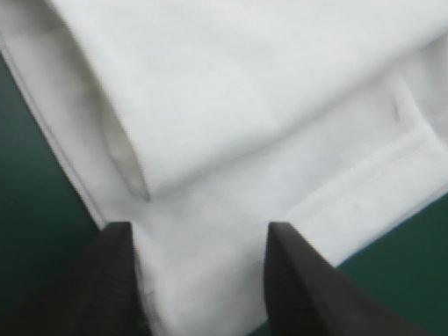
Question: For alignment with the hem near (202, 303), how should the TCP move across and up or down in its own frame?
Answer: 0.1 cm to the left; 1.6 cm down

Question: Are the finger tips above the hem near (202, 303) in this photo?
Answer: yes

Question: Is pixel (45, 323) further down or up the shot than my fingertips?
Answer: down

